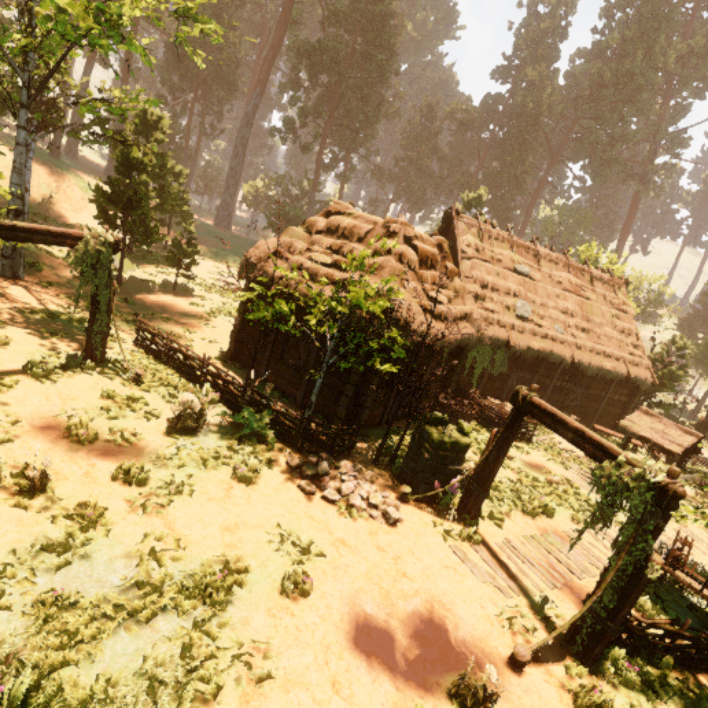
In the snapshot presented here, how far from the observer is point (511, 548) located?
1015 centimetres

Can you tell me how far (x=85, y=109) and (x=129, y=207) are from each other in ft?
13.4

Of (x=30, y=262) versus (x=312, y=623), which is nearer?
(x=312, y=623)

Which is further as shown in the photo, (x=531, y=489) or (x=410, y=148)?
(x=410, y=148)

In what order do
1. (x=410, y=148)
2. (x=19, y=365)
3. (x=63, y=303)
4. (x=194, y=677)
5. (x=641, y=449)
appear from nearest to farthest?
1. (x=194, y=677)
2. (x=19, y=365)
3. (x=63, y=303)
4. (x=641, y=449)
5. (x=410, y=148)

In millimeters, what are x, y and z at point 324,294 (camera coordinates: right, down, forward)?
(-855, -1698, 12908)

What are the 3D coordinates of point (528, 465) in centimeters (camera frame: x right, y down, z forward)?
(623, 402, 1546)

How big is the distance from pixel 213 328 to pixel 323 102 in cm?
4129

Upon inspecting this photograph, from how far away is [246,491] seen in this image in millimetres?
8987

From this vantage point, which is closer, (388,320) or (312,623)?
(312,623)

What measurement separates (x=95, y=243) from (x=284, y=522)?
8349 millimetres

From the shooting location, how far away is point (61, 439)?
8871 mm

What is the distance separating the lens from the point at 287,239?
15156 millimetres

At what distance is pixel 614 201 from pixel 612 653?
247 feet

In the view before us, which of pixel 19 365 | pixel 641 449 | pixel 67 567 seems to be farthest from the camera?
pixel 641 449

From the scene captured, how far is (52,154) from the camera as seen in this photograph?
37.7 meters

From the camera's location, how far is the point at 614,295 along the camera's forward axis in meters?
24.3

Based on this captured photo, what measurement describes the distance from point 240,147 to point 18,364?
40404mm

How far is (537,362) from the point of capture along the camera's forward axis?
801 inches

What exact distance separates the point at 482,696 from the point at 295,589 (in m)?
3.06

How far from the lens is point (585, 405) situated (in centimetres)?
2250

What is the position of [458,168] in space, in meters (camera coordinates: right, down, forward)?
(14.23, -24.94, 61.02)

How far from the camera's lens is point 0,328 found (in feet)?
40.1
